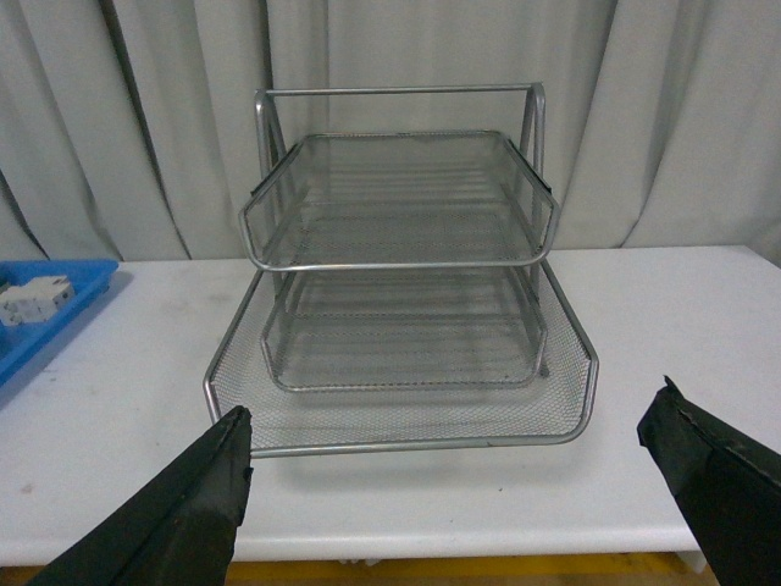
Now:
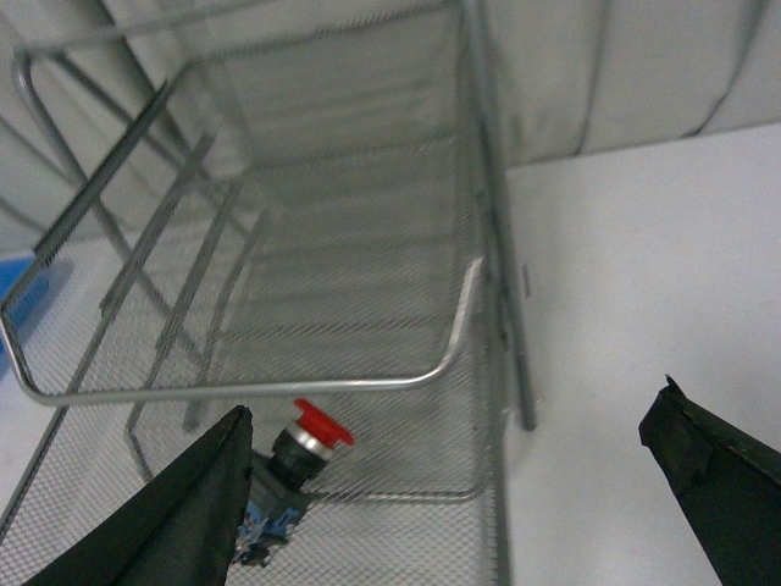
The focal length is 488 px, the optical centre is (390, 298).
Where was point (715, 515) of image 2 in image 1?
on the gripper
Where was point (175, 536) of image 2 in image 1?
on the gripper
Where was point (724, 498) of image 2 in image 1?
on the gripper
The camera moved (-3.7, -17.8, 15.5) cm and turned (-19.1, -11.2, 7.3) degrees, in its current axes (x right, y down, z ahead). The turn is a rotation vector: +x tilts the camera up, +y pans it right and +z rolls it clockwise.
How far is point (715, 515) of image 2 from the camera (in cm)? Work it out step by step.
In image 1: it moves with the camera, so can't triangulate
Estimated depth ~ 8.1 cm
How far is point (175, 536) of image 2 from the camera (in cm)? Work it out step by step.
In image 1: it moves with the camera, so can't triangulate
Estimated depth ~ 7.1 cm
